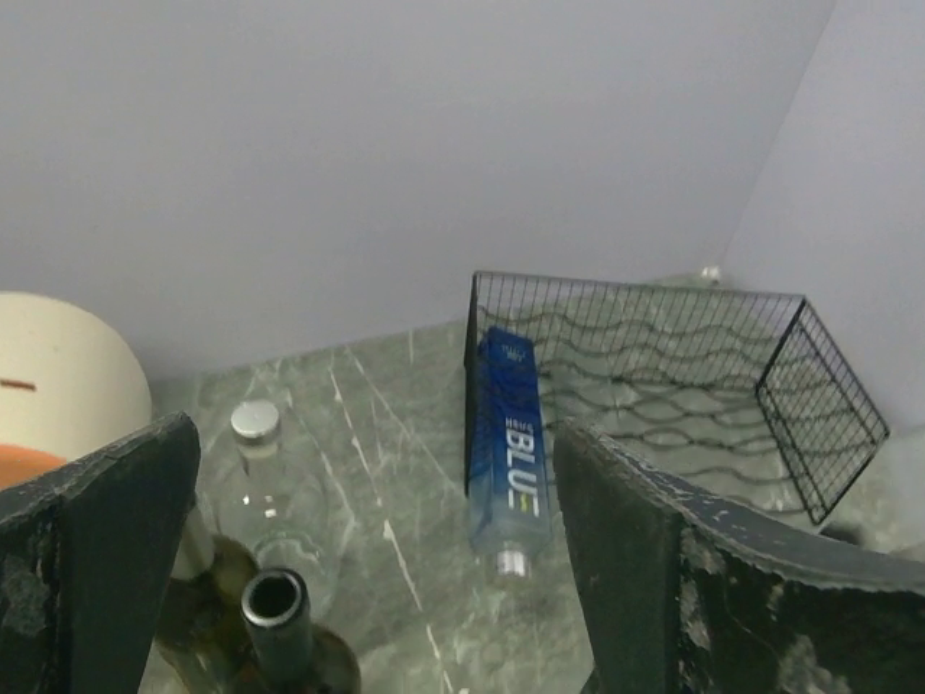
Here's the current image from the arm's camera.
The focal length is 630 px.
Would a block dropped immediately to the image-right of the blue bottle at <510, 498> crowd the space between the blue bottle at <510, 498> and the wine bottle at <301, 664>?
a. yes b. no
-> b. no
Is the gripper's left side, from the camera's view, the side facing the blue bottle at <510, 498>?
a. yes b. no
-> b. no
